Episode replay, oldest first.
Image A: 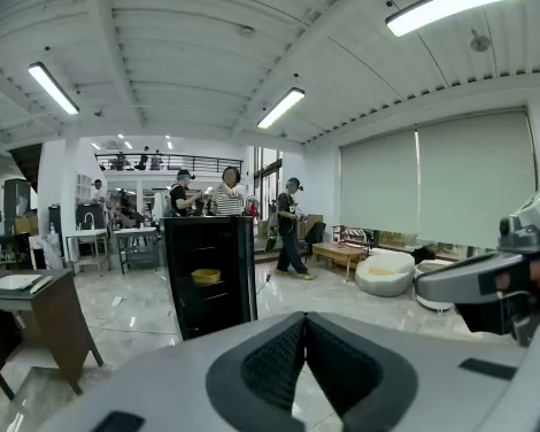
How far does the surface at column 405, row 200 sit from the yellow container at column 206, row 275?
3.08 m
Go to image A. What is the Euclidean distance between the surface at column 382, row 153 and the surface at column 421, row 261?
2.06 m
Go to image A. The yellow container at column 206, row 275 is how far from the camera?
1.04 m
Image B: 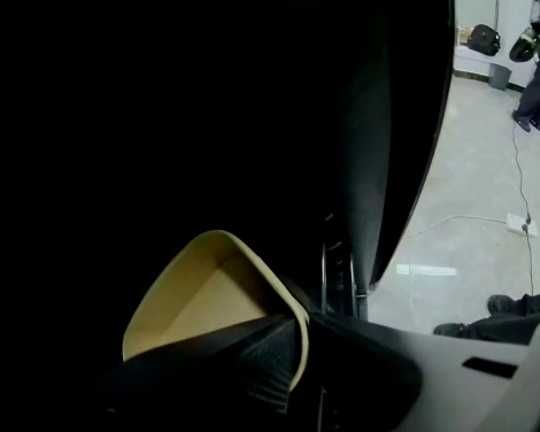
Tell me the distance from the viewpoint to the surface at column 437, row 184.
0.73 m
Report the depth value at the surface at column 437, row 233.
0.62 m
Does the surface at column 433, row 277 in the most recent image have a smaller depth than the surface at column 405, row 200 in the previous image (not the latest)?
Yes
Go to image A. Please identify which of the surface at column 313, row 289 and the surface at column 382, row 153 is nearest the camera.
The surface at column 313, row 289
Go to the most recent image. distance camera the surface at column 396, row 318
0.54 m
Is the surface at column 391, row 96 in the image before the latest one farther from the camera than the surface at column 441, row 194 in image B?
Yes
